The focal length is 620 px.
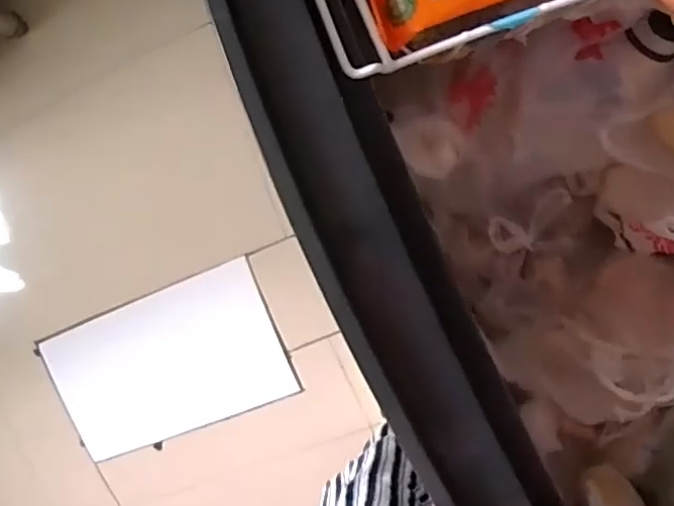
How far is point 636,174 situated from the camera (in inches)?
23.57

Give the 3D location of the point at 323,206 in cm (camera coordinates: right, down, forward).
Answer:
(-0.7, -2.2, 30.4)

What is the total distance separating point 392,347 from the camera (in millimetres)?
309

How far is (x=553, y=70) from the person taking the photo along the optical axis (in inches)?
22.61

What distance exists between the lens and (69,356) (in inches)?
44.95

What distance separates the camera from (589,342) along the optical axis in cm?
55.4

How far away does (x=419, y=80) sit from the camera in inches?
19.53

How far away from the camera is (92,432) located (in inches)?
45.83

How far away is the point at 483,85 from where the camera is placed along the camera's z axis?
1.720ft

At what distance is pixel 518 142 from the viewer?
0.614 metres
